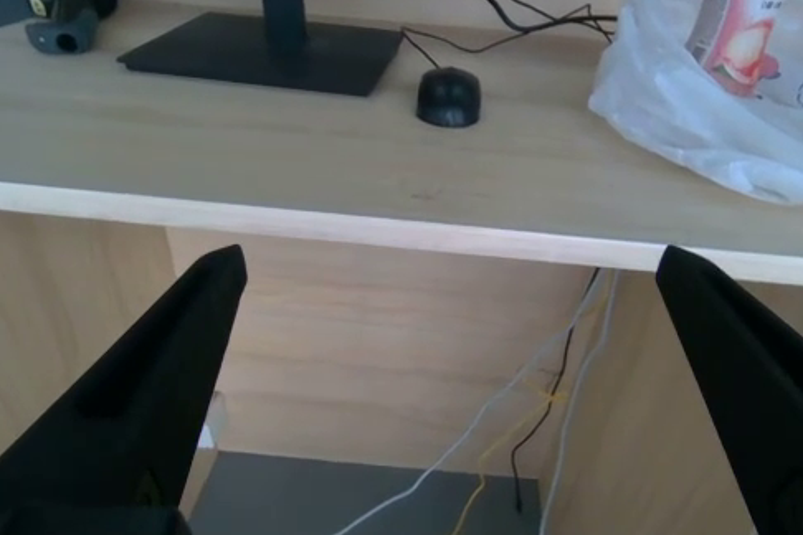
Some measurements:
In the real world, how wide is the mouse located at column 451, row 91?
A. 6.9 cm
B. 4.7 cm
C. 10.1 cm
B. 4.7 cm
